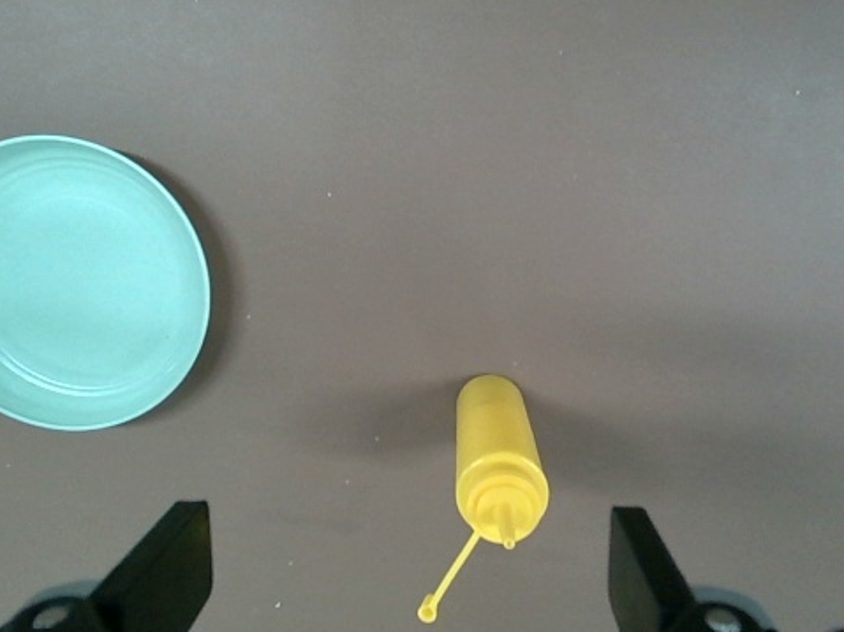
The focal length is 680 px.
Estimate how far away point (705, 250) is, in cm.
46.7
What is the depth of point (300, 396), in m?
0.49
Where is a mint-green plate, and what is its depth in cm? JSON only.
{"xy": [59, 279], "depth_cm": 46.8}
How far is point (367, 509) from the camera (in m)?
0.50
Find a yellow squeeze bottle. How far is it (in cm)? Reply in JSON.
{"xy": [501, 481], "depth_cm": 34.4}
